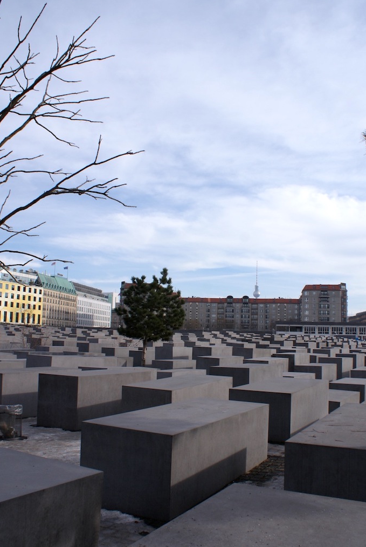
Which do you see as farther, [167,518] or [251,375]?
[251,375]

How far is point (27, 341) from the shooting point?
95.2 feet

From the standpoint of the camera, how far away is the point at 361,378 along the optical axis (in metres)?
14.2

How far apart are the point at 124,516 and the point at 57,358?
8.59 m

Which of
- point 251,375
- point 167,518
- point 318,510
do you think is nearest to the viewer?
point 318,510

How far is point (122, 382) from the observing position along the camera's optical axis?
32.5ft

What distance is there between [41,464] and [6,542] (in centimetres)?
98

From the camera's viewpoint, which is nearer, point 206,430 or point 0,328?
point 206,430

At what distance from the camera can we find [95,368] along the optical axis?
10883mm

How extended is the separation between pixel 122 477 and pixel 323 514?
2.44 meters

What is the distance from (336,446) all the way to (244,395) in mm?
3688

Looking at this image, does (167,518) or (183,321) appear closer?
(167,518)

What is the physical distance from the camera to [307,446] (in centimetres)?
501

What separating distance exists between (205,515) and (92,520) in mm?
805

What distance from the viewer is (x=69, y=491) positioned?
3264 millimetres

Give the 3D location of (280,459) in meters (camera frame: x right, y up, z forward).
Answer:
(1.43, -2.76, 7.25)

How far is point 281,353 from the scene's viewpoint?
21.6m

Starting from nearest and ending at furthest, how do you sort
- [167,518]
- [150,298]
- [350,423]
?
[167,518] → [350,423] → [150,298]

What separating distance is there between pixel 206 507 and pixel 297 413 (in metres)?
5.29

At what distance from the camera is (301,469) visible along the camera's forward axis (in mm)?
5035

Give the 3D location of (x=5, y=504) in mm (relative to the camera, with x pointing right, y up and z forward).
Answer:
(-1018, -1321, 2835)

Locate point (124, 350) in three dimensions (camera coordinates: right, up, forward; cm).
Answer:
(-242, -323, 2067)

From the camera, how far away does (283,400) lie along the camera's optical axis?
8148mm
